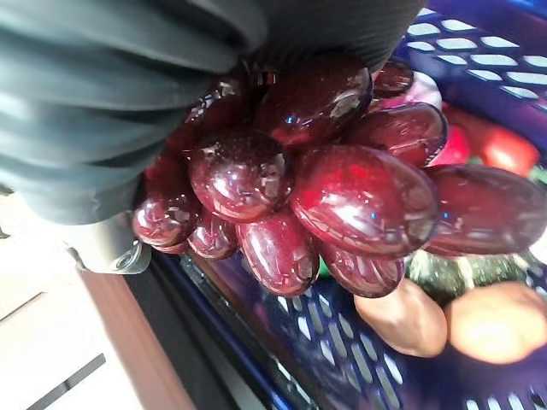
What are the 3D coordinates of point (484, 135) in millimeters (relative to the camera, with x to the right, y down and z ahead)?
(204, -73, 245)

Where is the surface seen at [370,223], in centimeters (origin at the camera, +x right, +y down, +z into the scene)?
(2.4, 0.2, 5.8)

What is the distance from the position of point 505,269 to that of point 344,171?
1.033ft

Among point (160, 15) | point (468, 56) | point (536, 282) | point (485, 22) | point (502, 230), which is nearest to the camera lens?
point (160, 15)

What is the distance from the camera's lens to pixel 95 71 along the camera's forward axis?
3.8 centimetres

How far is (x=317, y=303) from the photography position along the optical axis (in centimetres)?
29.3

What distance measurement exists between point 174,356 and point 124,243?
0.372ft

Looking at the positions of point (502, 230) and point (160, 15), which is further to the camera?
point (502, 230)

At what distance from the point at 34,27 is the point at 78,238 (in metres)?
0.058

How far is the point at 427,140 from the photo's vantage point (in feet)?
0.234

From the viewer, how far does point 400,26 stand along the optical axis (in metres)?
0.069

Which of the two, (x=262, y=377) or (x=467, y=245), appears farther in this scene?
(x=262, y=377)

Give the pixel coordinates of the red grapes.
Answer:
(315, 178)

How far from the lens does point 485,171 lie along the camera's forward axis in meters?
0.068

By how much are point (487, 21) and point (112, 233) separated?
233 mm

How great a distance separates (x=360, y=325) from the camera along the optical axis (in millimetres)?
290

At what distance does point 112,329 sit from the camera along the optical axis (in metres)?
0.154

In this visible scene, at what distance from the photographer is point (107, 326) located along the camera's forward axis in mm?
153
